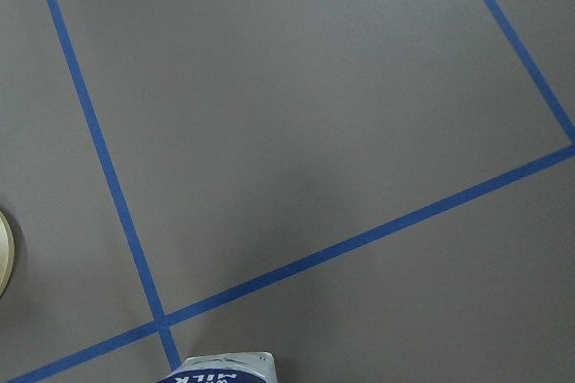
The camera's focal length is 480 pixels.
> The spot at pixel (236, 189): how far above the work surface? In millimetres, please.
0
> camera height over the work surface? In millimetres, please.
425
